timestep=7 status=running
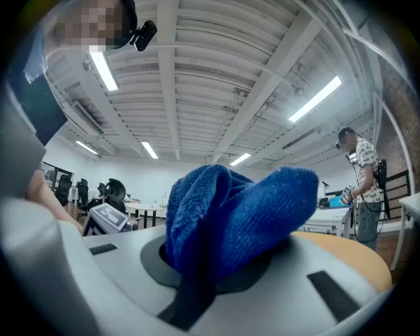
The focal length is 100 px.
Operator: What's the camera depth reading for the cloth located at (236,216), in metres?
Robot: ~0.08 m
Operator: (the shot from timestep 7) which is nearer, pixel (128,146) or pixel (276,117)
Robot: pixel (276,117)
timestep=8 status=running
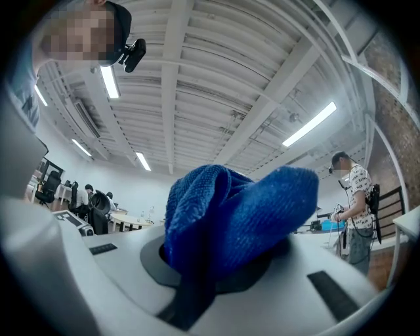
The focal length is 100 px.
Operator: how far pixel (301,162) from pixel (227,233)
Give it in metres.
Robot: ~3.32 m
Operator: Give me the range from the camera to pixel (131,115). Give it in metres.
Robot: ~1.83 m
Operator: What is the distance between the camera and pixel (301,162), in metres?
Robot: ~2.20 m
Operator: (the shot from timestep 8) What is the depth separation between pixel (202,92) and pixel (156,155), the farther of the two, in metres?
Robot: ~1.81 m
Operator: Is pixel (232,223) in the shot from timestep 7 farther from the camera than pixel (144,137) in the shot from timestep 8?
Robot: no
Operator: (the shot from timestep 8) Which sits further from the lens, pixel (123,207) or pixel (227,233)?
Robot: pixel (123,207)
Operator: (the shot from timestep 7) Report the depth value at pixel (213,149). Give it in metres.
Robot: ~3.65 m
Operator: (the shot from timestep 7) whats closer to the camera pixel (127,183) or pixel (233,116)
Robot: pixel (233,116)
